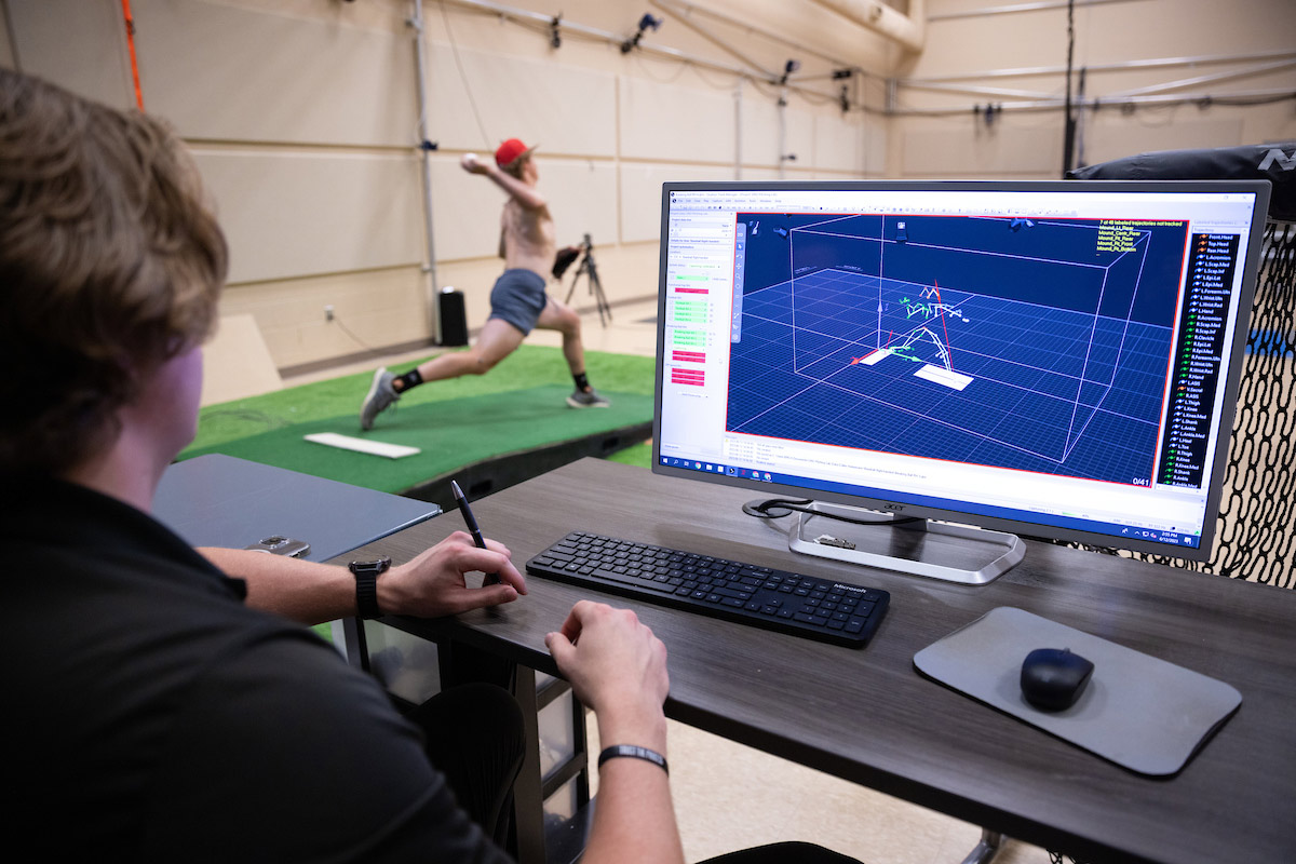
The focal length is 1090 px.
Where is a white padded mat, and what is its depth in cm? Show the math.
Position in the image: (1110, 702)
Endpoints: (925, 648), (1217, 726)
Size in the image = √((1217 - 925)² + (726 - 648)²) = 302 px
Actual size ≈ 26.9 cm
Depth = focal length · actual size / size in the image = 1090 · 26.9 / 302 = 97.1 cm
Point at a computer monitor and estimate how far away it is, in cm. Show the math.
Position in the image: (959, 358)
Endpoints: (659, 348), (1239, 368)
Size in the image = √((1239 - 659)² + (368 - 348)²) = 580 px
Actual size ≈ 63.9 cm
Depth = focal length · actual size / size in the image = 1090 · 63.9 / 580 = 120.1 cm
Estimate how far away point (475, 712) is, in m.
1.199
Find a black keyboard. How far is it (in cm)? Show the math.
Position in the image: (715, 589)
Endpoints: (526, 563), (879, 619)
Size in the image = √((879 - 526)² + (619 - 563)²) = 357 px
Actual size ≈ 37.9 cm
Depth = focal length · actual size / size in the image = 1090 · 37.9 / 357 = 115.7 cm
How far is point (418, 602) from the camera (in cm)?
113.5
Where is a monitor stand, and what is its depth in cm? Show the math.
Position in the image: (907, 545)
Endpoints: (793, 530), (1024, 556)
Size in the image = √((1024 - 793)² + (556 - 530)²) = 232 px
Actual size ≈ 27.2 cm
Depth = focal length · actual size / size in the image = 1090 · 27.2 / 232 = 127.8 cm
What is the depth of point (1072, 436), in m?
1.152
